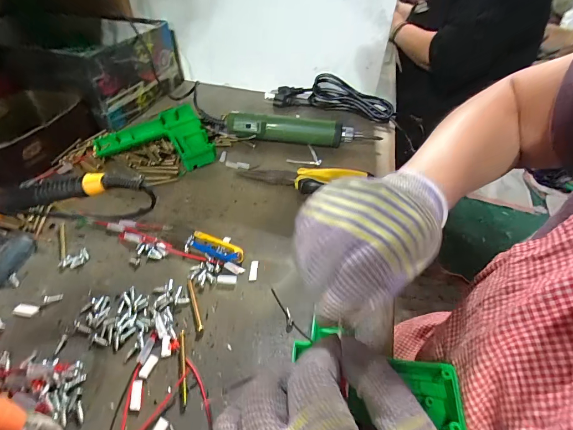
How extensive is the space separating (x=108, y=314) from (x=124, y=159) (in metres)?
0.251

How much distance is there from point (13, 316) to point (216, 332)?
17.9 centimetres

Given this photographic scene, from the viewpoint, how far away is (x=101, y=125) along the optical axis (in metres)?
0.495

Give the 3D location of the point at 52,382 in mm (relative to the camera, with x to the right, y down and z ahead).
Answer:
(-174, 124, 230)

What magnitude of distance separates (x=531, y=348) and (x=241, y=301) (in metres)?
0.218

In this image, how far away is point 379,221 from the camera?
0.179 m

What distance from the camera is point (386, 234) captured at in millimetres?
173

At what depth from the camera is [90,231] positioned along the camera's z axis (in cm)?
35.2

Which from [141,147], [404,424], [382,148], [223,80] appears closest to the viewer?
[404,424]

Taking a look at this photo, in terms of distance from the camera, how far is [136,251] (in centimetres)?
33.1

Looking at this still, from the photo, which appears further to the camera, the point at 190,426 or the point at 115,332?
the point at 115,332

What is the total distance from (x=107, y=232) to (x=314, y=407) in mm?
314

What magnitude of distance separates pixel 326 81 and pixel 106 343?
534 mm

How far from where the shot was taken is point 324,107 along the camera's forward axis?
0.607m

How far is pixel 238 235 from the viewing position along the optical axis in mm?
353

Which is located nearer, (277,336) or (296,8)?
(277,336)

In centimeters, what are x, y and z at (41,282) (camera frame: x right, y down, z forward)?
(-23.6, 6.5, 29.7)

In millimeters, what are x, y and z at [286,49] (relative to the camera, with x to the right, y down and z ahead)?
(0, -285, 532)

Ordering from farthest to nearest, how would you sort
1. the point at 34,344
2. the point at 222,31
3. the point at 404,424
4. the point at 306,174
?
the point at 222,31 > the point at 306,174 > the point at 34,344 > the point at 404,424

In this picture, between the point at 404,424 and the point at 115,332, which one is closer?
the point at 404,424

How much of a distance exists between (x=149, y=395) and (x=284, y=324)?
0.116m

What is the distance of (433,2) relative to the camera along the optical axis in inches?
35.91

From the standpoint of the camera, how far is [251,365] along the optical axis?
9.81 inches
